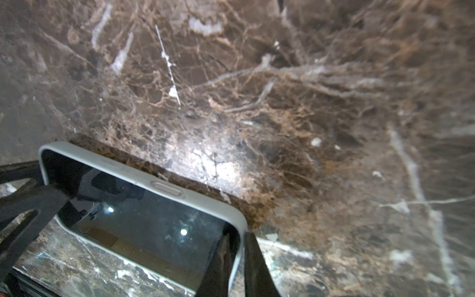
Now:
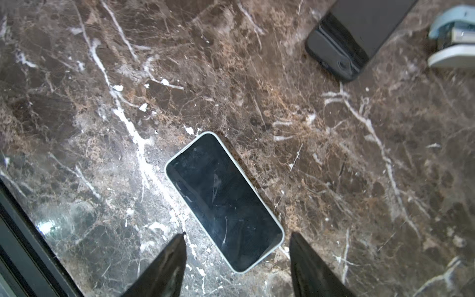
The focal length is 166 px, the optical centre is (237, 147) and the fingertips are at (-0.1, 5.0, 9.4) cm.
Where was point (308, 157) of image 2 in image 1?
[186, 44]
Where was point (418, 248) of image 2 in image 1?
out of view
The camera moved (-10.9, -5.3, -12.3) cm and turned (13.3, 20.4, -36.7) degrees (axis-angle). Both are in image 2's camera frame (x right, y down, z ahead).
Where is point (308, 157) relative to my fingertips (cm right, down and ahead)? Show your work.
In image 1: (186, 44)
Lens distortion: small
With the camera's turn undone = (186, 44) rotated by (-13.3, -20.4, 36.7) degrees = (191, 55)
Parallax in x = 191 − 308 = -117 px
Pixels from centre = 191 − 237 = -46 px
Depth = (focal length × move right − pixels from centre × move ahead) ÷ parallax = (166 × (-10.9) − (-46) × (-12.3)) ÷ (-117) = (-1809.4 − 565.8) ÷ (-117) = -2375.2 ÷ (-117) = 20.3 cm
Right of the camera = (x − centre x) × depth ÷ focal length = (308 − 237) × 20.3 ÷ 166 = 8.7 cm
Down from the camera = (y − centre y) × depth ÷ focal length = (157 − 147) × 20.3 ÷ 166 = 1.2 cm
From the fingertips = (right, down, depth) − fingertips = (8.7, 1.2, 20.3) − (-0.1, 5.0, 9.4) = (8.8, -3.8, 10.9) cm
Between the fingers? no
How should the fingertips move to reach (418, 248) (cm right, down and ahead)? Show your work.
In image 1: out of view, so can't triangulate
Depth ≈ 19.7 cm
Right of the camera ≈ 21.6 cm
Down from the camera ≈ 11.3 cm
From the fingertips = (right, down, depth) − fingertips = (21.6, 11.3, 19.7) − (-0.1, 5.0, 9.4) = (21.7, 6.3, 10.3) cm
Between the fingers? no
